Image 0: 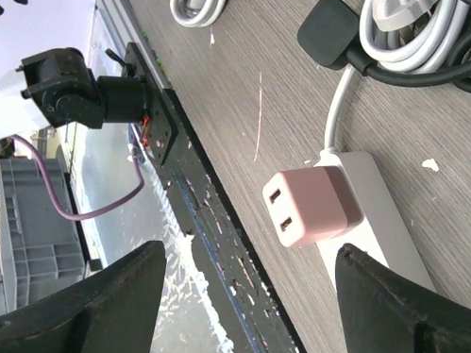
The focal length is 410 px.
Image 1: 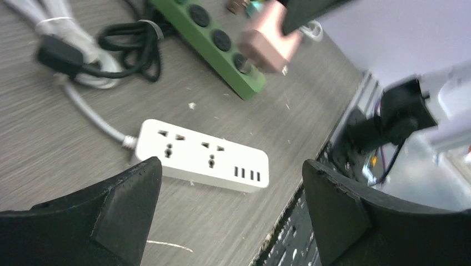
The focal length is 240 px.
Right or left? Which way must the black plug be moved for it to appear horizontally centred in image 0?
left
